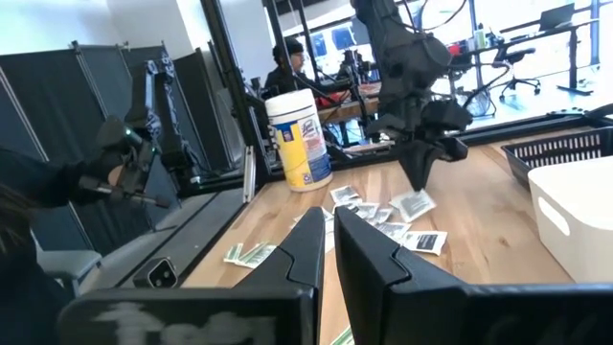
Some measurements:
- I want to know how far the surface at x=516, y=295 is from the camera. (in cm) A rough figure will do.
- about 4 centimeters
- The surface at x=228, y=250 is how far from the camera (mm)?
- about 533 millimeters
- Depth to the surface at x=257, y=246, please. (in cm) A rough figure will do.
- about 52 centimeters
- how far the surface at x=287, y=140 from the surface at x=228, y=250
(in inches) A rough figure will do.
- about 10 inches
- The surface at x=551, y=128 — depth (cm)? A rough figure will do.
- about 65 centimeters
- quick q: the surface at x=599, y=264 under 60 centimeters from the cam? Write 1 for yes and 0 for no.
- 1
